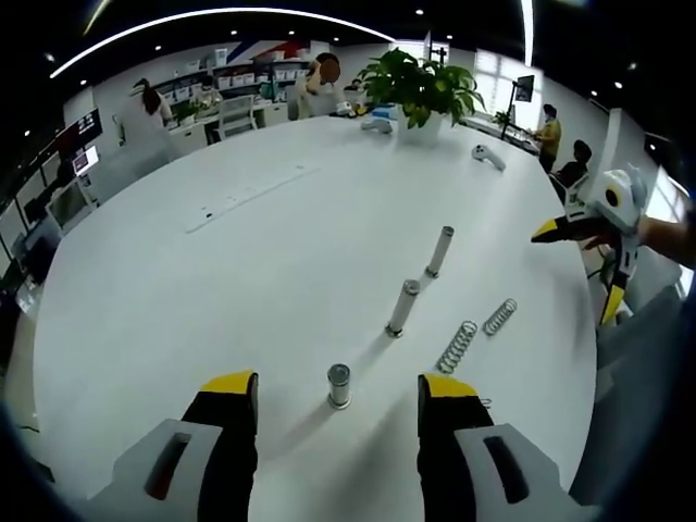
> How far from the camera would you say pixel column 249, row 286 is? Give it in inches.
It's 8.6 inches away.
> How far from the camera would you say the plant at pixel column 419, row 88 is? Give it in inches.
It's 18.3 inches away.
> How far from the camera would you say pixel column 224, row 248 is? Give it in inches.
It's 10.3 inches away.
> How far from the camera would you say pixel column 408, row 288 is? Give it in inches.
It's 5.7 inches away.
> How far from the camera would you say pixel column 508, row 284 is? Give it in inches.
It's 8.8 inches away.
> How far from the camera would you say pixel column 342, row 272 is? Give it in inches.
It's 9.2 inches away.
